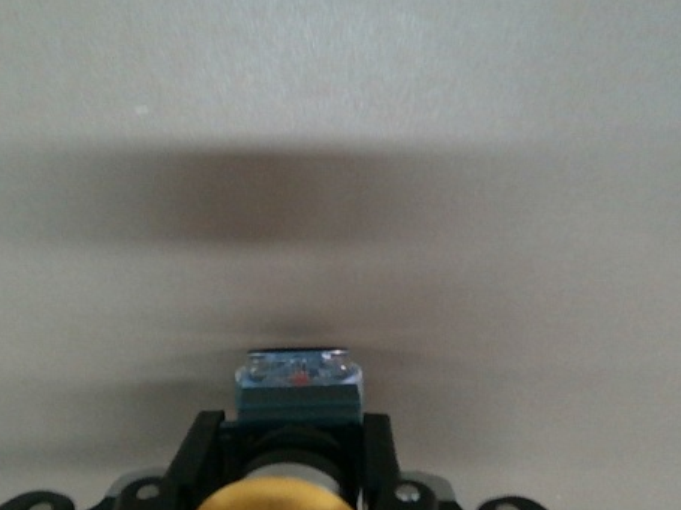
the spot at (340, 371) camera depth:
18.1 cm.
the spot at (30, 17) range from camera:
16.1 cm.
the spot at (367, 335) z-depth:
18.9 cm.
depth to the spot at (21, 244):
17.5 cm.
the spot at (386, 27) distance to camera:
16.8 cm.
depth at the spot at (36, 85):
16.5 cm.
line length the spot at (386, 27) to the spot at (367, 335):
9.5 cm.
